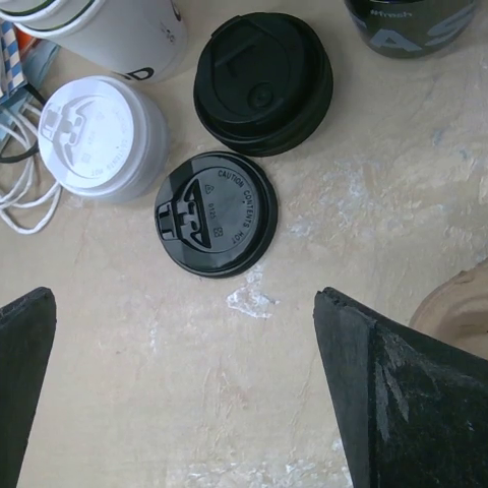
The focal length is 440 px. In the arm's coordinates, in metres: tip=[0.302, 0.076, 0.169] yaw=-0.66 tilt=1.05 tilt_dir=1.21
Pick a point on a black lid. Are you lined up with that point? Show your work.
Black lid: at (215, 208)
Spot straight below the gripper: (299, 292)
Gap right in the image ≈ -0.053 m
Gap up in the image ≈ 0.057 m
Image right, in the arm's axes = (cos(yaw), sin(yaw)) = (cos(-0.66), sin(-0.66)) = (0.790, -0.613)
Image up, in the arm's axes = (-sin(yaw), cos(yaw)) = (0.613, 0.790)
Move = gap right · image right + gap up · image up = -0.053 · (0.790, -0.613) + 0.057 · (0.613, 0.790) = (-0.007, 0.078) m
Target = tip + move = (0.302, 0.076) + (-0.007, 0.078) = (0.295, 0.154) m
Length of the move = √((-0.007)² + 0.078²) = 0.078 m
Lined up (within 0.02 m)? 0.078 ≥ 0.02, so no
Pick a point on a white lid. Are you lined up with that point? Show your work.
White lid: at (86, 129)
Spot straight below the gripper: (299, 292)
Gap right in the image ≈ -0.138 m
Gap up in the image ≈ 0.117 m
Image right, in the arm's axes = (cos(yaw), sin(yaw)) = (cos(-0.66), sin(-0.66)) = (0.790, -0.613)
Image up, in the arm's axes = (-sin(yaw), cos(yaw)) = (0.613, 0.790)
Move = gap right · image right + gap up · image up = -0.138 · (0.790, -0.613) + 0.117 · (0.613, 0.790) = (-0.037, 0.177) m
Target = tip + move = (0.302, 0.076) + (-0.037, 0.177) = (0.265, 0.253) m
Length of the move = √((-0.037)² + 0.177²) = 0.181 m
Lined up (within 0.02 m)? 0.181 ≥ 0.02, so no
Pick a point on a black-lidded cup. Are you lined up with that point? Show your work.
Black-lidded cup: at (410, 27)
Spot straight below the gripper: (299, 292)
Gap right in the image ≈ 0.072 m
Gap up in the image ≈ 0.131 m
Image right, in the arm's axes = (cos(yaw), sin(yaw)) = (cos(-0.66), sin(-0.66)) = (0.790, -0.613)
Image up, in the arm's axes = (-sin(yaw), cos(yaw)) = (0.613, 0.790)
Move = gap right · image right + gap up · image up = 0.072 · (0.790, -0.613) + 0.131 · (0.613, 0.790) = (0.137, 0.059) m
Target = tip + move = (0.302, 0.076) + (0.137, 0.059) = (0.439, 0.135) m
Length of the move = √(0.137² + 0.059²) = 0.149 m
Lined up (within 0.02 m)? 0.149 ≥ 0.02, so no
